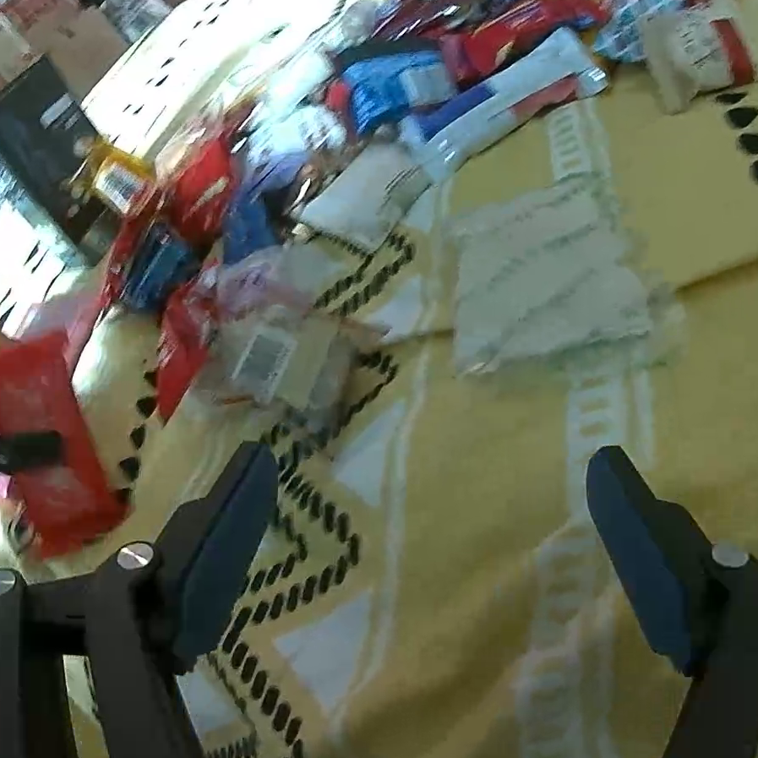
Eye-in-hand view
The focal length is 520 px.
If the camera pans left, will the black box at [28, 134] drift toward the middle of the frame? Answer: Yes
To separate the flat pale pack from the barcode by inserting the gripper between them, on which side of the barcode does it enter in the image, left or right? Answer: Right
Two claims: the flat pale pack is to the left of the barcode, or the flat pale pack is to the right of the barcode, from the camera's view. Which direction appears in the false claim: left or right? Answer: Left
